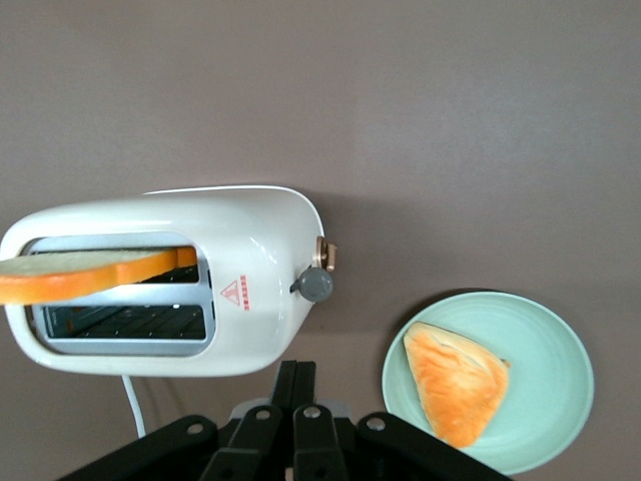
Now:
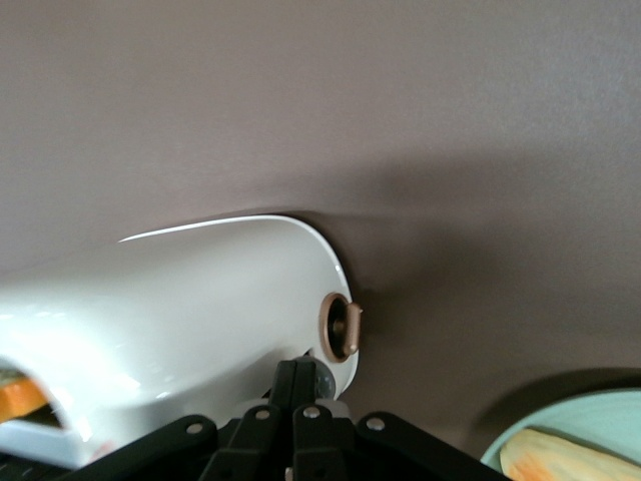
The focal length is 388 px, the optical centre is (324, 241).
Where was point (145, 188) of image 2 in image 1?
[166, 158]
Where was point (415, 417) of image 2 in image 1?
[351, 327]
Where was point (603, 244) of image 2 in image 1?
[461, 220]
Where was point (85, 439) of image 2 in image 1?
[233, 271]
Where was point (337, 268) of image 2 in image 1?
[319, 223]
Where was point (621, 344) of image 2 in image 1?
[465, 274]
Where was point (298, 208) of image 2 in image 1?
[292, 185]
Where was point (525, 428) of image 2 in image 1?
[416, 321]
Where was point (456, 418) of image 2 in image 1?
[377, 325]
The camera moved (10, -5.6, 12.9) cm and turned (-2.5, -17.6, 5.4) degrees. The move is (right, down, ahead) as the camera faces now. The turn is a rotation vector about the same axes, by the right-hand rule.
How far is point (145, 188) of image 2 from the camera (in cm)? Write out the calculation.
Match in image 1: (166, 158)
Lens distortion: small
Corrected for the turn = (166, 158) rotated by (2.5, 17.6, -5.4) degrees = (285, 156)
Parallax in x = 285 − 145 = 140 px
Pixels from centre = 285 − 324 = -39 px
Depth = (focal length × move right − pixels from centre × move ahead) ÷ parallax = (388 × 10 − (-39) × 12.9) ÷ 140 = (3880 − (-503.1)) ÷ 140 = 4383.1 ÷ 140 = 31.3 cm
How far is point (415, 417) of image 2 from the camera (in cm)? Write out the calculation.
Match in image 1: (351, 327)
Lens distortion: small
Corrected for the turn = (351, 327) rotated by (2.5, 17.6, -5.4) degrees = (485, 306)
Parallax in y = 306 − 417 = -111 px
Pixels from centre = 306 − 241 = 65 px
Depth = (focal length × move down − pixels from centre × move ahead) ÷ parallax = (388 × (-5.6) − 65 × 12.9) ÷ (-111) = (-2172.8 − 838.5) ÷ (-111) = -3011.3 ÷ (-111) = 27.1 cm
